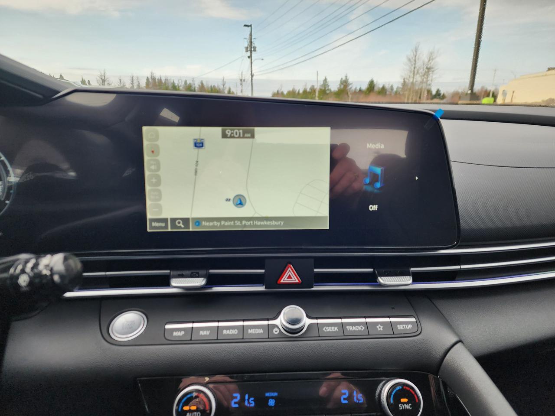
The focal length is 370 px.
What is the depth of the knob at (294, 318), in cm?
31.5
